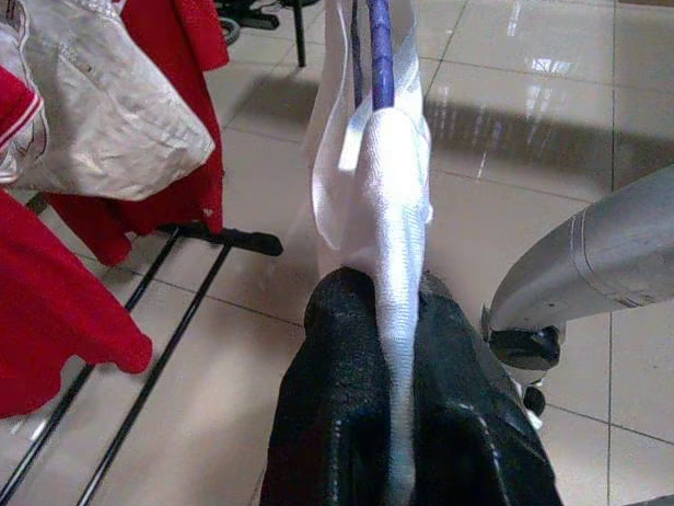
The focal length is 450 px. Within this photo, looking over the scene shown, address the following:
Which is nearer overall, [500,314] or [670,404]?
[500,314]

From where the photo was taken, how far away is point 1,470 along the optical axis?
77.9 centimetres

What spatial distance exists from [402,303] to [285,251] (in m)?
0.949

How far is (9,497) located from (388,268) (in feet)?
3.201

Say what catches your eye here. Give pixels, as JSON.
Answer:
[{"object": "hanger", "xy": [380, 47]}]

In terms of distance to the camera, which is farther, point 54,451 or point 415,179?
point 54,451

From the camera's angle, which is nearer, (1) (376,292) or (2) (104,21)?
(1) (376,292)

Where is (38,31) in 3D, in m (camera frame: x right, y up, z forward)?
(-0.322, 0.239, 0.480)

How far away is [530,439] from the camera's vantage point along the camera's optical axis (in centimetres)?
5.7

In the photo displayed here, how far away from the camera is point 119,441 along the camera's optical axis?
0.792 m

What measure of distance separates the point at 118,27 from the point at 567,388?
2.996 ft

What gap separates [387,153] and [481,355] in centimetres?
3.4

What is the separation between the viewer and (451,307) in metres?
0.069

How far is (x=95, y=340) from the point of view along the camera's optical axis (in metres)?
0.623

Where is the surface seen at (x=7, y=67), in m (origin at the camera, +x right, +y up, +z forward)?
(-0.335, 0.188, 0.452)

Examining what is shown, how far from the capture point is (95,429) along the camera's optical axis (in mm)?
810

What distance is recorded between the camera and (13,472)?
0.775 meters

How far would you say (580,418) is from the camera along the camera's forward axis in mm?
791
